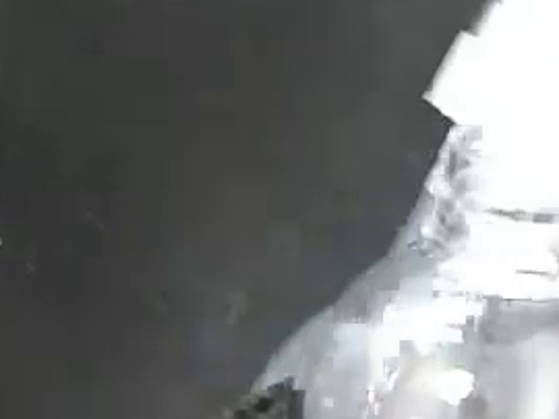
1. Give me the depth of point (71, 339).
It's 24.0 cm away.
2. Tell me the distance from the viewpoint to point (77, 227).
Point (77, 227) sits about 23.2 cm away.
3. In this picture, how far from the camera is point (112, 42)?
Estimated at 22.0 cm.
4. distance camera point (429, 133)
21.2 cm.
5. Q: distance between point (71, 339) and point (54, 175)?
That's roughly 4.1 cm.
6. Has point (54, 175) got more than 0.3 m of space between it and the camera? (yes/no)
no
